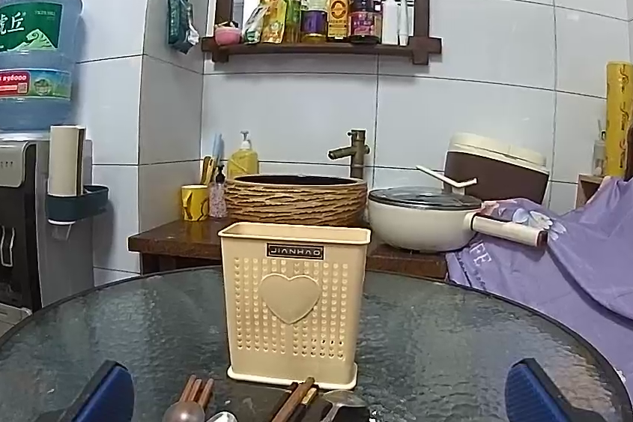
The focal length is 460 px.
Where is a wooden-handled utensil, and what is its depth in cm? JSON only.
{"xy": [339, 399], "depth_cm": 42.3}
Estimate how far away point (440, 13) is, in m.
1.346
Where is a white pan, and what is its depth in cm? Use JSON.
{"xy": [419, 219], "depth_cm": 101.8}
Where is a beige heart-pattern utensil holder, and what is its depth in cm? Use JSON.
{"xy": [294, 280], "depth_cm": 43.2}
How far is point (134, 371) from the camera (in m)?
0.461
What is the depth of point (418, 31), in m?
1.338
